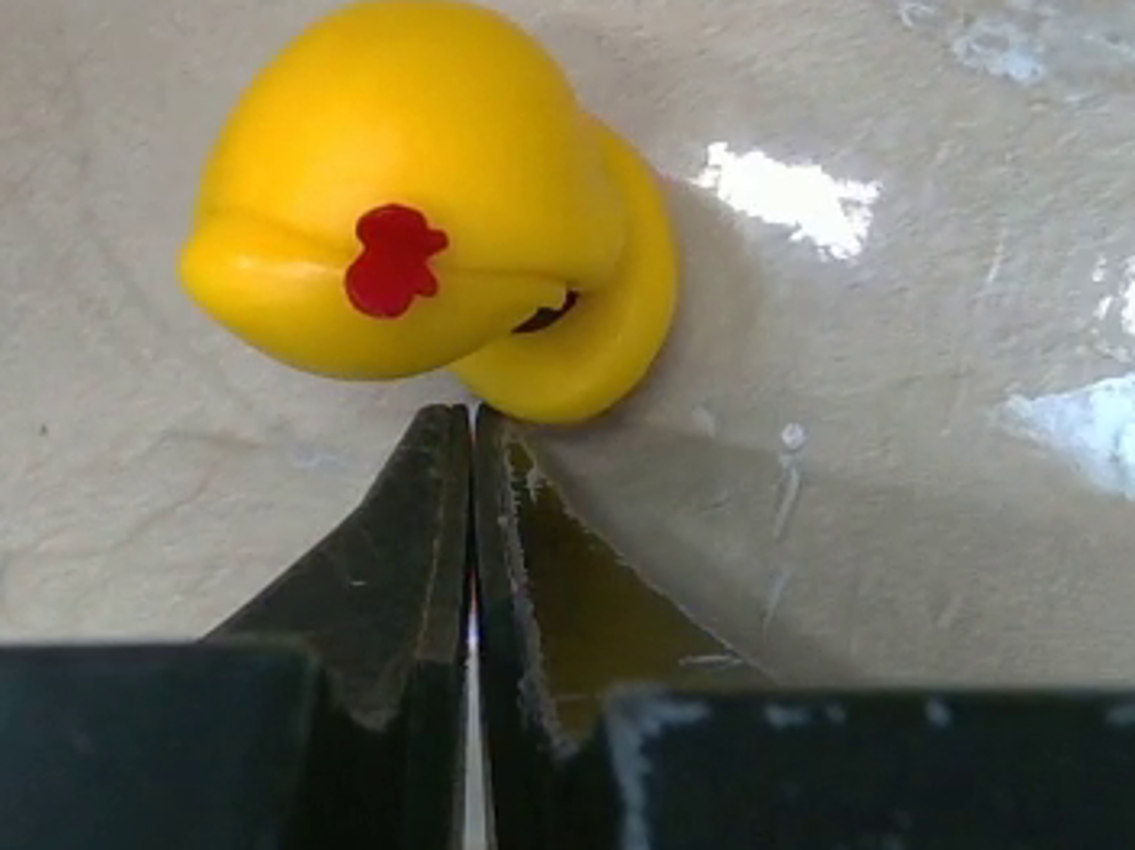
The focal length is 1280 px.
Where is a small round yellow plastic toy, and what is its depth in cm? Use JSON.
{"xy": [418, 205], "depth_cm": 10.8}
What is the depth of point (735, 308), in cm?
14.4
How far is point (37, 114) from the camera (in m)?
0.197
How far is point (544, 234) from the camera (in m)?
0.114
